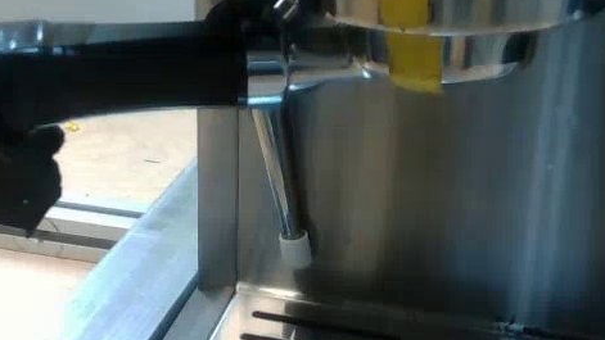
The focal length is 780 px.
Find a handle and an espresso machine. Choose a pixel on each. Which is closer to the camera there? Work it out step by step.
Handle: pixel (45, 71), depth ≈ 21.5 cm
Espresso machine: pixel (452, 173), depth ≈ 31.6 cm
Compare the depths: 21.5 < 31.6
Answer: handle
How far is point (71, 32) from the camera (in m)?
0.222
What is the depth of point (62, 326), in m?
0.351
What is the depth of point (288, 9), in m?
0.229
